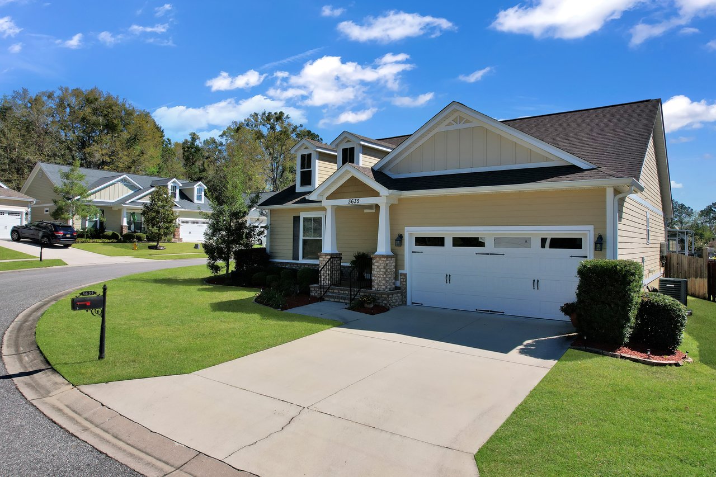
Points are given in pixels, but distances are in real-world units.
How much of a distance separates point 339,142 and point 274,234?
5.05 metres

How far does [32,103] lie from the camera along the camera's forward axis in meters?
53.5

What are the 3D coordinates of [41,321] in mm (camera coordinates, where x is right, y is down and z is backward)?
(-7348, 1920, -9664)

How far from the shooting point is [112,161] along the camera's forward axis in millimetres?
54906

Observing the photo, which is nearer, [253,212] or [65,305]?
[65,305]

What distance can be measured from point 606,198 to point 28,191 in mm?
47122

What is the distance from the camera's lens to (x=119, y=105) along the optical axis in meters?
55.1

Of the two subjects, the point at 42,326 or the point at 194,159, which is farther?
the point at 194,159

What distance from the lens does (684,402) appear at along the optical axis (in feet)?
18.1

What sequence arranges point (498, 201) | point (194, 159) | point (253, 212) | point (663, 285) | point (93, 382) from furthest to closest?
point (194, 159) > point (253, 212) > point (663, 285) > point (498, 201) > point (93, 382)

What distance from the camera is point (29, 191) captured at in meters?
39.0

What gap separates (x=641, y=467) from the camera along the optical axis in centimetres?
398

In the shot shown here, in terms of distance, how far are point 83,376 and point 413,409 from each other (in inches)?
198

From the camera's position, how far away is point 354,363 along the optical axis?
744cm

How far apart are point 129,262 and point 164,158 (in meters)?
42.6

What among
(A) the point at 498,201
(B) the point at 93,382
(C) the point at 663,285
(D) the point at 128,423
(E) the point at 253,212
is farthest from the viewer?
(E) the point at 253,212

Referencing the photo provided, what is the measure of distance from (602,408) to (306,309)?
8258 millimetres

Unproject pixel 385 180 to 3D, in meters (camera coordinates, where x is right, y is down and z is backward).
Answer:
(0.88, -1.83, -13.23)

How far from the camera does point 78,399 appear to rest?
5703mm

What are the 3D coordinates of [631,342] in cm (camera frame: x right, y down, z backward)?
(554, 210, -843)

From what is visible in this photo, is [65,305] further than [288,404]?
Yes

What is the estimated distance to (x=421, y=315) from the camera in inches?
446

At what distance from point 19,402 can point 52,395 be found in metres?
0.36
